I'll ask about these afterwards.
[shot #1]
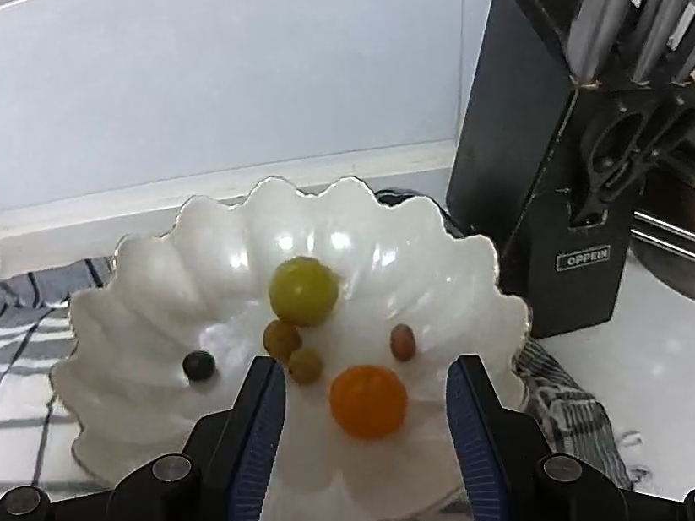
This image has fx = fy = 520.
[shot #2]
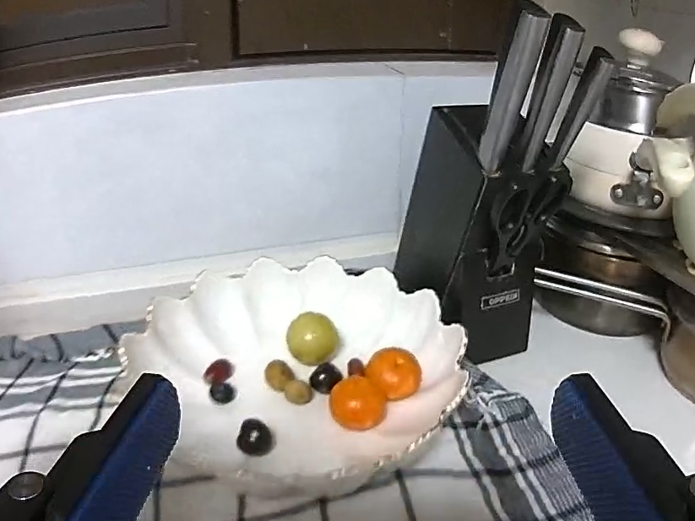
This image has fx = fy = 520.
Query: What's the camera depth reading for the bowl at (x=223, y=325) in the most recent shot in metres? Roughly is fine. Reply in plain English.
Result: It's 0.49 m away.
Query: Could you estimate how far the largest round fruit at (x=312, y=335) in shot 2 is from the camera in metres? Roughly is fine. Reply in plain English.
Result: Looks like 0.45 m.
